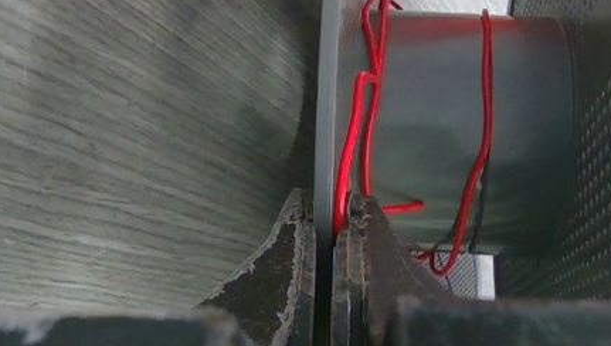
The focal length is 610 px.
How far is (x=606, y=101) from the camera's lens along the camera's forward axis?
6.46 inches

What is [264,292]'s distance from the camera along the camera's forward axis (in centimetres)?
8.8

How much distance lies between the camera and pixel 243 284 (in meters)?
0.093

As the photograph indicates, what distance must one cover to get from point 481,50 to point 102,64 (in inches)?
4.71

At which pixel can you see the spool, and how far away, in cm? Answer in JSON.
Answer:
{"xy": [594, 6], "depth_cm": 17.3}

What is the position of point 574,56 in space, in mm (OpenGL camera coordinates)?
(88, 38, -191)

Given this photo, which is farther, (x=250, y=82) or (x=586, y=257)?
(x=250, y=82)

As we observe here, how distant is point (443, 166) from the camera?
0.652ft

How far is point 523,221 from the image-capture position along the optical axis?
20.3cm

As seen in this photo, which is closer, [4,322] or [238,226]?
[4,322]

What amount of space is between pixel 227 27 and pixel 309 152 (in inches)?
2.86

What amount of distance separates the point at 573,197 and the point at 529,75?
0.138 feet

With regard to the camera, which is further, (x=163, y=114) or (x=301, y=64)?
(x=301, y=64)

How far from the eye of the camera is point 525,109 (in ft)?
0.635

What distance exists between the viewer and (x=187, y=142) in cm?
20.4

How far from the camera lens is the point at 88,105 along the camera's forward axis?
172mm

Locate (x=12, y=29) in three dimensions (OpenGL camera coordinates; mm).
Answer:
(-71, 35, -151)

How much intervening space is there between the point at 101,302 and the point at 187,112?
2.50 inches
